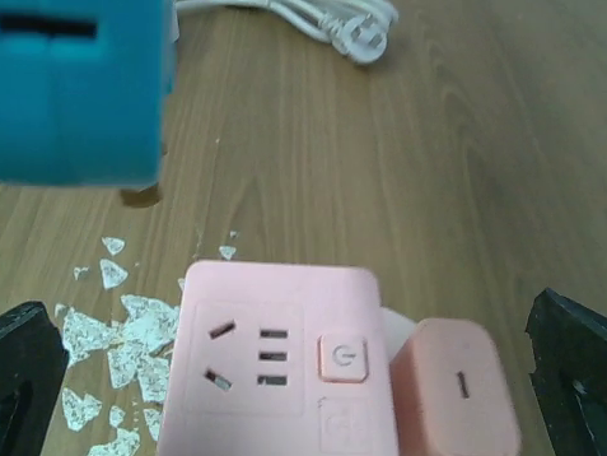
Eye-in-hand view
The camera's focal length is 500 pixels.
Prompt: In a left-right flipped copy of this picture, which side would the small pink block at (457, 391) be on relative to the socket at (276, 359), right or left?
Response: left

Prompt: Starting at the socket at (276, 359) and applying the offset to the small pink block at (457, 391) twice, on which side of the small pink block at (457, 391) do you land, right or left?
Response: right

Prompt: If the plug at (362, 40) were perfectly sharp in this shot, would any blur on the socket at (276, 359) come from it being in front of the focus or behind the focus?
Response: in front of the focus

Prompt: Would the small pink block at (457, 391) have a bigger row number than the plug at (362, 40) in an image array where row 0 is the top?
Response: yes

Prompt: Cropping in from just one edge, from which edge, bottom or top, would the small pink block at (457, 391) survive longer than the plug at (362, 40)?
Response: top

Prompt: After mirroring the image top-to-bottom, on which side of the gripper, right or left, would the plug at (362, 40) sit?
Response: right

